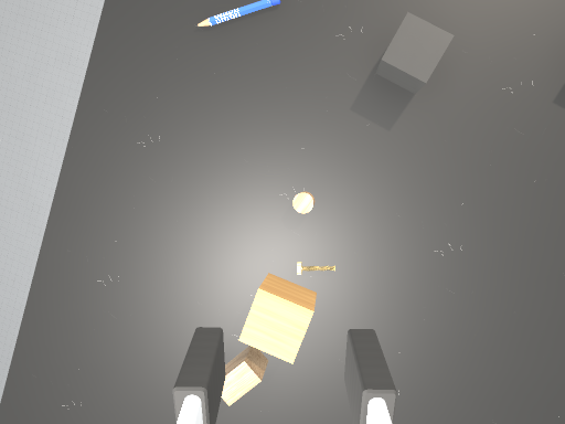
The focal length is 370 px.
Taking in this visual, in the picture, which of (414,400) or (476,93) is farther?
(414,400)

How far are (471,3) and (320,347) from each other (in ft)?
1.285

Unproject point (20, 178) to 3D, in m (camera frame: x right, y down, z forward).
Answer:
(-0.800, -0.103, 1.125)

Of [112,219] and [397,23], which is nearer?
[397,23]

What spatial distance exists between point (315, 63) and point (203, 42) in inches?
4.93

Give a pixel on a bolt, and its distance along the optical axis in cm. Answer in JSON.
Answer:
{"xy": [312, 268], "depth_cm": 40.4}

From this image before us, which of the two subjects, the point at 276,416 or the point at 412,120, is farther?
the point at 276,416

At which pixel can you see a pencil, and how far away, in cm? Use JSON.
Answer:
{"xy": [238, 12], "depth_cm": 38.9}

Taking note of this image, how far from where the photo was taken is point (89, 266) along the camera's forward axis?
0.451 m

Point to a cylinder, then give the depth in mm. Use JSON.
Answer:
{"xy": [304, 202], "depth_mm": 383}

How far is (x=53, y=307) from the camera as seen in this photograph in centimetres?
46.3

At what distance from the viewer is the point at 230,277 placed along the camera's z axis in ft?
1.402

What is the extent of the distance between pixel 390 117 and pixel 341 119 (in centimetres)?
5.0

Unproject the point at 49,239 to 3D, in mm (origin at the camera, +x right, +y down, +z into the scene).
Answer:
(-288, 33, 455)

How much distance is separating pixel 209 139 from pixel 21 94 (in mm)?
1009

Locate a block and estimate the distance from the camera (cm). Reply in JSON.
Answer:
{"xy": [279, 317], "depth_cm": 36.2}

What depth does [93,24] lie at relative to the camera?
3.429ft

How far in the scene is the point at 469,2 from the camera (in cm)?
36.5

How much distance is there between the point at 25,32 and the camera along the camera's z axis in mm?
1075

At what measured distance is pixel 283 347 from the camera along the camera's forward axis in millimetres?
365

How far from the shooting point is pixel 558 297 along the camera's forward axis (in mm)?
380
